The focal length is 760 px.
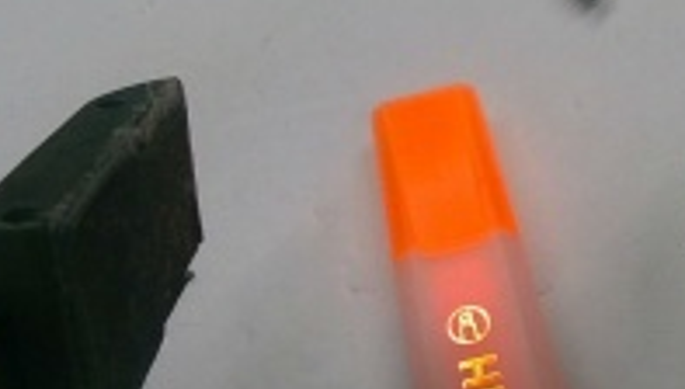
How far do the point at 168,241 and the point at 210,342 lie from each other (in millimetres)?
54

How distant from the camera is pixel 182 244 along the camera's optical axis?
0.110 m

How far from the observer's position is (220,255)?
0.542 ft

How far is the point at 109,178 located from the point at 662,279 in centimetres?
9.8

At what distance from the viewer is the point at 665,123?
152 millimetres

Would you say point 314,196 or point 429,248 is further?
point 314,196

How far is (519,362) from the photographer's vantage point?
118 mm

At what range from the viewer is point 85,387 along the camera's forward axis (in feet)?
0.268

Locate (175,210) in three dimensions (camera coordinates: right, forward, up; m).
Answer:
(-0.023, 0.108, -0.002)

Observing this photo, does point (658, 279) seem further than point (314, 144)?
No

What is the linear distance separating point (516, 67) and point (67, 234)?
0.402 ft

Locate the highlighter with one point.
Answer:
[481,335]

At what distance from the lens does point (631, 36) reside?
6.65 inches

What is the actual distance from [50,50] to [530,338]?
17.0 centimetres

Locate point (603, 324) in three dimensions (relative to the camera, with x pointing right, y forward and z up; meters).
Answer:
(0.047, 0.131, -0.023)

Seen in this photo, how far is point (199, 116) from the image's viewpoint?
0.193 meters

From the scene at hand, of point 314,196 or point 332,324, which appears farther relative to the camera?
point 314,196

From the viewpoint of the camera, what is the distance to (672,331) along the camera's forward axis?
127 millimetres
